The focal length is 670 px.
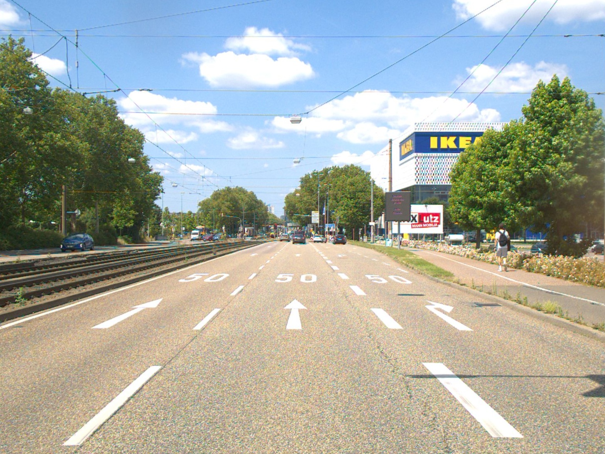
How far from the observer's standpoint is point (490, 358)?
866 centimetres

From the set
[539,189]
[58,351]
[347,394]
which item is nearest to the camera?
[347,394]

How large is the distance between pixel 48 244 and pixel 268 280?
48.4m

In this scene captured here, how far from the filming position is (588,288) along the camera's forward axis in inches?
690

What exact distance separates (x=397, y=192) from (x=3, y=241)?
35.3 metres

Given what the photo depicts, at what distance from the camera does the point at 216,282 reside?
21755 millimetres

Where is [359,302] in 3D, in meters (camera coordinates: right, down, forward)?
(1.33, 1.68, 15.70)

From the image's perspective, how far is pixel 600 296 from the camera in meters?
15.4

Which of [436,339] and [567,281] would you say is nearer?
[436,339]

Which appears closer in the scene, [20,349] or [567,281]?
[20,349]

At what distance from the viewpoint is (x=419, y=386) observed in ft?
23.2

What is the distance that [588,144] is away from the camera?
25.8m

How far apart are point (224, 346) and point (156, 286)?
37.3ft

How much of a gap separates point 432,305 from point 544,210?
13738 mm

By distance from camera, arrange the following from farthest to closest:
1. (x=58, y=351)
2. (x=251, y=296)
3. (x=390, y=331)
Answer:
(x=251, y=296) → (x=390, y=331) → (x=58, y=351)

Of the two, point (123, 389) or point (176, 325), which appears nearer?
point (123, 389)

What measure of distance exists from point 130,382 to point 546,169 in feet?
71.1

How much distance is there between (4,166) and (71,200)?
24.7 m

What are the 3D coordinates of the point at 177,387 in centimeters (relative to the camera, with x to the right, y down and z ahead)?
(-131, 160, 705)

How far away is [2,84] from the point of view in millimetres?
52152

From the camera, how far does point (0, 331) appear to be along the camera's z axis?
1107cm

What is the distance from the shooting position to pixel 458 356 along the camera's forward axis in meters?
8.85

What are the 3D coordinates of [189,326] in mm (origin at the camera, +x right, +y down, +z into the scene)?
(-1939, 1625, 11586)
